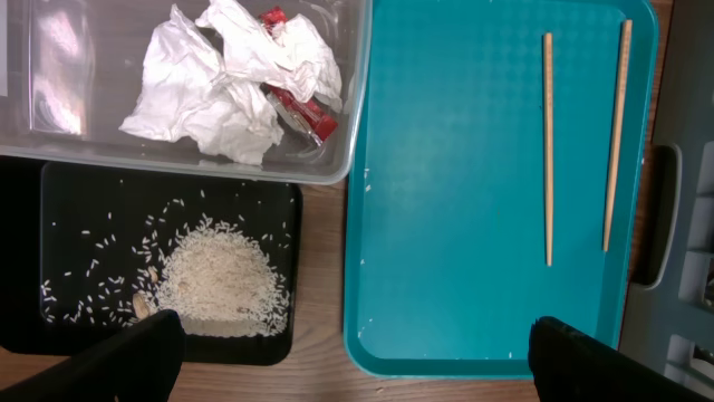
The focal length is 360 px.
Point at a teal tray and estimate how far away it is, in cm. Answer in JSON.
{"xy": [452, 285], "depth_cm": 39.3}
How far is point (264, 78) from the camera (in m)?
0.316
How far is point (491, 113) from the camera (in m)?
0.373
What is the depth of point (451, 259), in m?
0.389
